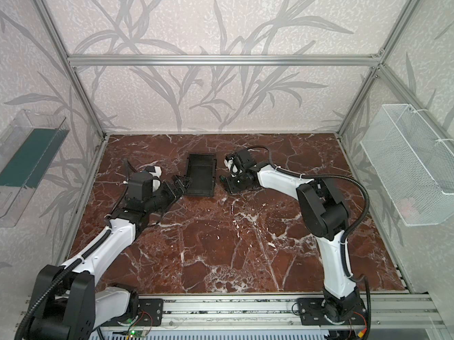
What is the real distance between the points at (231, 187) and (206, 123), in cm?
42.6
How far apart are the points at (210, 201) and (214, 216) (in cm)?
6.7
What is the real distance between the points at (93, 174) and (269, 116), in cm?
85.4
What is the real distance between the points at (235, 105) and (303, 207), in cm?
67.9
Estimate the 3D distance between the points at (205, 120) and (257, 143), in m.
0.274
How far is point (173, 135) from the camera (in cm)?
124.5
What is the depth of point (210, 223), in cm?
94.0
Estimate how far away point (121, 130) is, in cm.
127.0
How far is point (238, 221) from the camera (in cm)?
94.5
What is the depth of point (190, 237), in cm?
90.6
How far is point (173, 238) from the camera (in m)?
0.903
